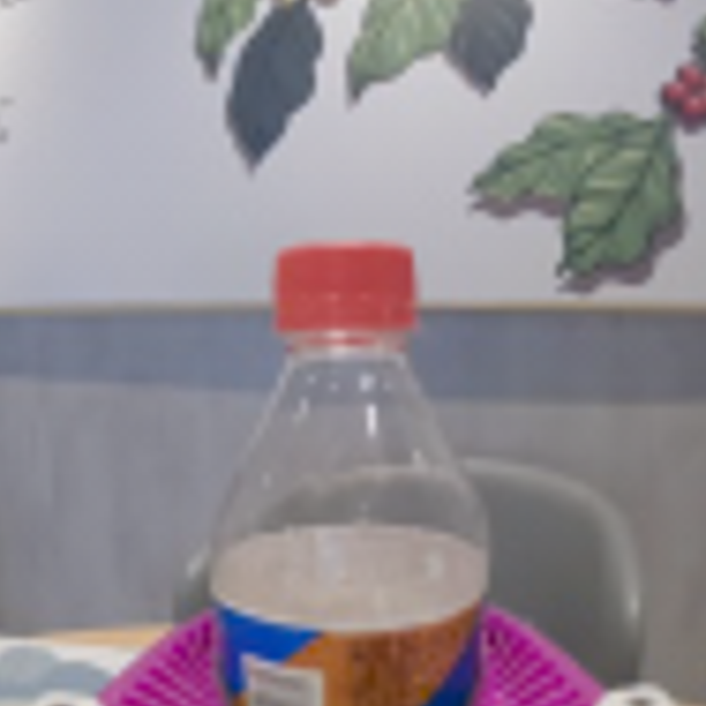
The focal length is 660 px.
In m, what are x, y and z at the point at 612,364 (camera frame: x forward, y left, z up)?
(1.099, -0.457, -0.020)

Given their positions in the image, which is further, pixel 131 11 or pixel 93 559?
pixel 93 559

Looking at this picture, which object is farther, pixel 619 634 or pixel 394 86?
pixel 394 86

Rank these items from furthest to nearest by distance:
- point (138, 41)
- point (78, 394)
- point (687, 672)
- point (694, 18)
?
1. point (78, 394)
2. point (138, 41)
3. point (687, 672)
4. point (694, 18)

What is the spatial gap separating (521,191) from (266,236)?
0.476 metres

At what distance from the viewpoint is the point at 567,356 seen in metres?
1.117

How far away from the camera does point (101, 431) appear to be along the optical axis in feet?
4.510

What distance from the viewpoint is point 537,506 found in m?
0.934

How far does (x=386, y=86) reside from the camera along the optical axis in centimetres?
113.5

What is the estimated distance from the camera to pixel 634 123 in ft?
3.394

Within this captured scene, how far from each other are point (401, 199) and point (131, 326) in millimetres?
622

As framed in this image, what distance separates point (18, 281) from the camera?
1.387 m

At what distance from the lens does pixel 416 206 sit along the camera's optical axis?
114.4 cm

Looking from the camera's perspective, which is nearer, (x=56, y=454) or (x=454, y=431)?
(x=454, y=431)

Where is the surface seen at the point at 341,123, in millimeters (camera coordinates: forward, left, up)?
(1162, 21, 422)

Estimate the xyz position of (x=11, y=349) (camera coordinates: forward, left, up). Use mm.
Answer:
(1426, 817, 9)

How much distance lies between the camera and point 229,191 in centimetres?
123.0

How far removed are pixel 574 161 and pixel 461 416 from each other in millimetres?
497

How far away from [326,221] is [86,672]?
934 mm

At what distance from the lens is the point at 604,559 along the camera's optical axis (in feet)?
2.647

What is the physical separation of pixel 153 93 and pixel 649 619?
1.467 m

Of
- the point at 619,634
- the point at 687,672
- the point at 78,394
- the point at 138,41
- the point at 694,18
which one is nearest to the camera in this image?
the point at 619,634

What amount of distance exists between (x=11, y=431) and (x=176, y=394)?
19.84 inches
